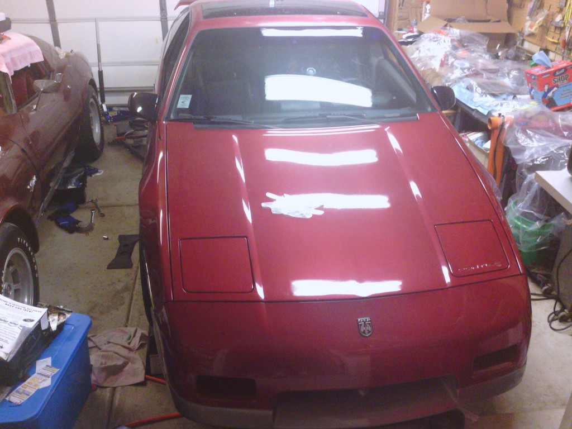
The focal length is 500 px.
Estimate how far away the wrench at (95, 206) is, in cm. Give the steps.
Edges: (90, 198), (104, 216)
Real size across the line of sight ~ 18.7 cm
Size in pixels = sqrt((104 - 90)**2 + (216 - 198)**2) = 23 px
Depth = focal length * real size / size in pixels = 500 * 18.7 / 23 = 406.5 cm
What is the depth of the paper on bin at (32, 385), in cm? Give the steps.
Edges: (10, 402), (57, 368)
Real size across the line of sight ~ 23.1 cm
Size in pixels = sqrt((57 - 10)**2 + (402 - 368)**2) = 58 px
Depth = focal length * real size / size in pixels = 500 * 23.1 / 58 = 199.1 cm
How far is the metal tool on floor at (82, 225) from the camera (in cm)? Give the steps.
Edges: (91, 209), (88, 234)
Real size across the line of sight ~ 19.8 cm
Size in pixels = sqrt((91 - 88)**2 + (234 - 209)**2) = 25 px
Depth = focal length * real size / size in pixels = 500 * 19.8 / 25 = 396.0 cm
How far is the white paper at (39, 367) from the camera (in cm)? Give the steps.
Edges: (44, 358), (42, 387)
Real size across the line of sight ~ 12.4 cm
Size in pixels = sqrt((44 - 42)**2 + (387 - 358)**2) = 29 px
Depth = focal length * real size / size in pixels = 500 * 12.4 / 29 = 213.8 cm
